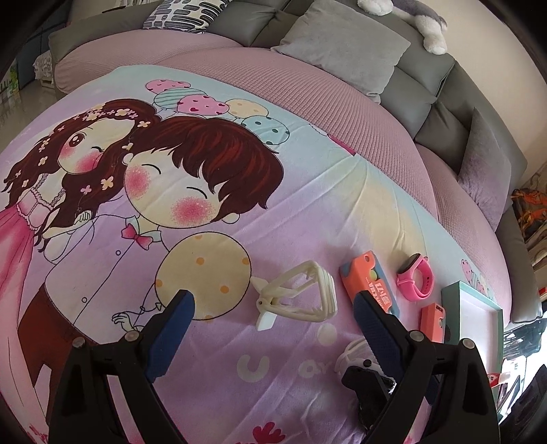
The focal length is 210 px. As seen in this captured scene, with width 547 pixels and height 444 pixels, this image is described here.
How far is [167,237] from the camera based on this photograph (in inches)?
5.32

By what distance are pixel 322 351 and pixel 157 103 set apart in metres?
0.302

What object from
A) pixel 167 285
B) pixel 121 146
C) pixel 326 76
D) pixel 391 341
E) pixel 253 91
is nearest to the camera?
pixel 391 341

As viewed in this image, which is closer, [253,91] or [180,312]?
[180,312]

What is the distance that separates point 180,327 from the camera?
0.089m

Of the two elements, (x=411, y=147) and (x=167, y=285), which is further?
(x=411, y=147)

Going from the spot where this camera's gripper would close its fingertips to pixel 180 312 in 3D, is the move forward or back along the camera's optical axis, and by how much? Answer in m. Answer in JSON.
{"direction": "back", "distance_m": 0.039}

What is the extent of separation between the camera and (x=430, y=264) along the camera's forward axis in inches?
8.73

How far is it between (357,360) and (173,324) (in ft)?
0.380

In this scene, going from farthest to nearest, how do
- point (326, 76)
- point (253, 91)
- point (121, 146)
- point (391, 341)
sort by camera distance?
1. point (326, 76)
2. point (253, 91)
3. point (121, 146)
4. point (391, 341)

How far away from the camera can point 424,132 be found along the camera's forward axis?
2.082ft

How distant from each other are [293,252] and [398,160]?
1.149 feet

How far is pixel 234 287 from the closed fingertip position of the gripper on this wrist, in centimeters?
2.6

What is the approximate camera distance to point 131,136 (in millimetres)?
152

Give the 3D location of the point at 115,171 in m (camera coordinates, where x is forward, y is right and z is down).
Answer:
(0.136, -0.134, -0.054)

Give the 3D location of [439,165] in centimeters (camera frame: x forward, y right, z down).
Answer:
(55.5, 61.1, -25.5)

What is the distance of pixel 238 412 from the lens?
9.5 centimetres

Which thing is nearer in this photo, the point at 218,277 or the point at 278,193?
the point at 218,277

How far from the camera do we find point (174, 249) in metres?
0.134

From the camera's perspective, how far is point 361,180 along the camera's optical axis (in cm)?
24.1

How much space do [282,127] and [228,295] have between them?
0.209 metres

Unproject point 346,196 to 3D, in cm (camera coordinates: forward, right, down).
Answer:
(21.5, 8.0, -4.2)

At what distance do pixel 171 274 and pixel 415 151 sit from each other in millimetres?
661

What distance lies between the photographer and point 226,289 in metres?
0.134

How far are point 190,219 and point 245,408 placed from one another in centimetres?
13.6

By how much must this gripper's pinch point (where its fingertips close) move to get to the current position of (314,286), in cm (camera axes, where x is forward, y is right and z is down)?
(2.4, 3.2, 0.4)

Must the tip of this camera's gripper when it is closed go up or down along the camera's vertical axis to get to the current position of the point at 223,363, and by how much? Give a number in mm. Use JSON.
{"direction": "down", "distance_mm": 44}
